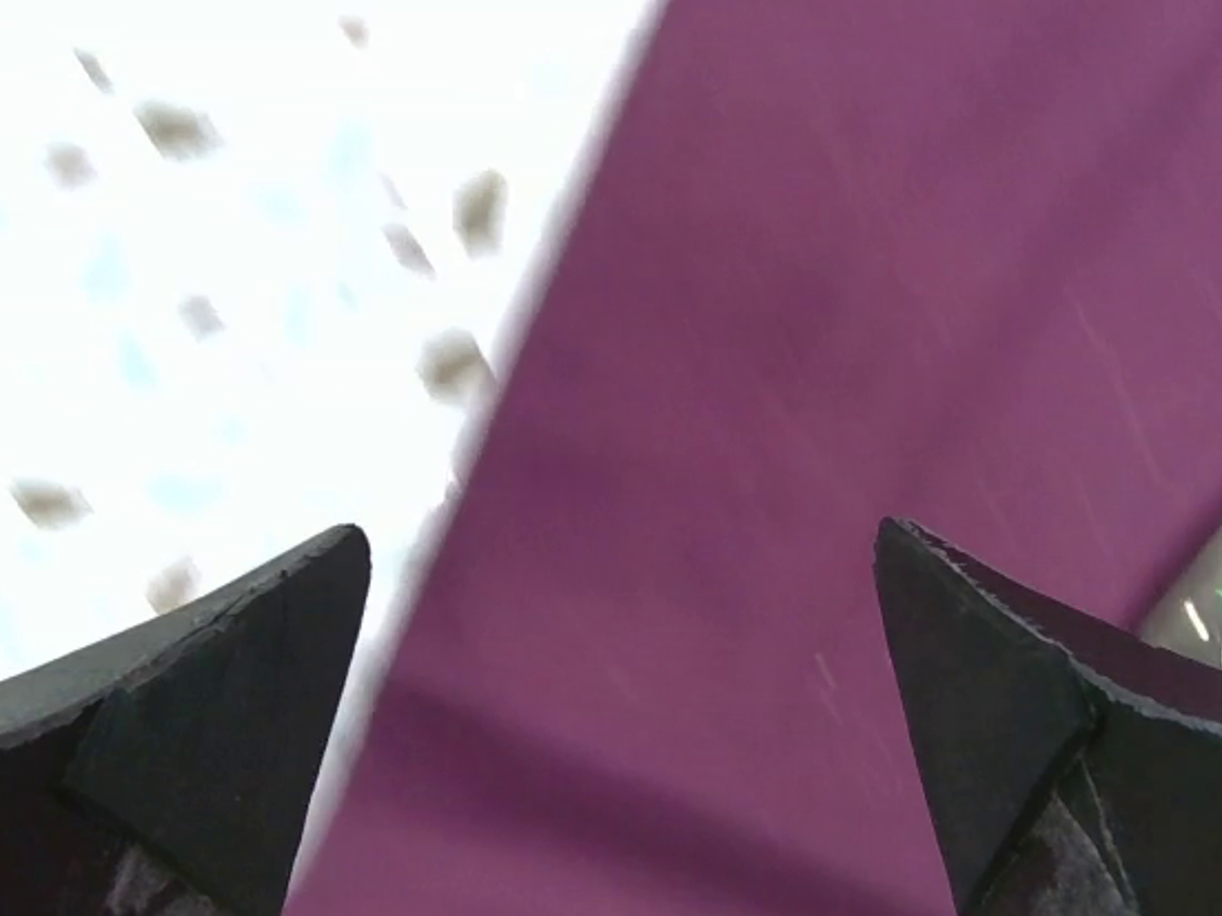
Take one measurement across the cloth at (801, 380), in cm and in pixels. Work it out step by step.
True size ≈ 20.4 cm
Edge pixels: (556, 279), (1198, 544)
Size in pixels = sqrt((1198 - 556)^2 + (544 - 279)^2) = 695 px
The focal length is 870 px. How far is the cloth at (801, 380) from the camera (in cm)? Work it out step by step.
Depth = focal length * true size / size in pixels = 870 * 20.4 / 695 = 25.5 cm
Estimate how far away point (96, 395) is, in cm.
22.9
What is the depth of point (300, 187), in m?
0.223
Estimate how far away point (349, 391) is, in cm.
23.3
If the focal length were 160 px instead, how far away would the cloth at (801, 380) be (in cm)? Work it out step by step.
Depth = focal length * true size / size in pixels = 160 * 20.4 / 695 = 4.7 cm
